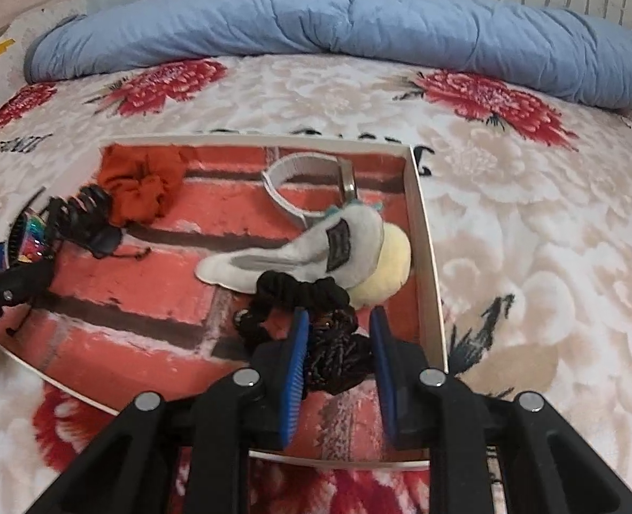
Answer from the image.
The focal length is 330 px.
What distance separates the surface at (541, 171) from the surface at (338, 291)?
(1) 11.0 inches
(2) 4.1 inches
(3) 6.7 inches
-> 1
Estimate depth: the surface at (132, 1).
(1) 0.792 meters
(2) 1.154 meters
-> 1
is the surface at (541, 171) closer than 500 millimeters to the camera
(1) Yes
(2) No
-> 1
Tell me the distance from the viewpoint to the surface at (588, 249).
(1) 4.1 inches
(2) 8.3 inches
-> 2
